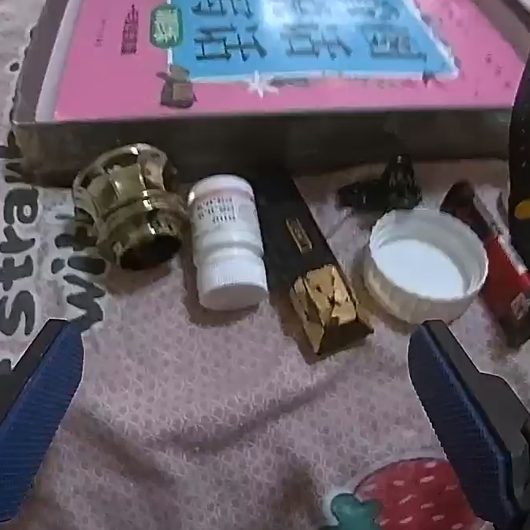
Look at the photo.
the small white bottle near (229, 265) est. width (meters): 0.025
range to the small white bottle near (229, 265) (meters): 0.168
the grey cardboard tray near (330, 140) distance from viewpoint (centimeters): 20.9
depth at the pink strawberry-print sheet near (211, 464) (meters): 0.143
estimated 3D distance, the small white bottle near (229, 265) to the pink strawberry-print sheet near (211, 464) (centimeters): 6.9
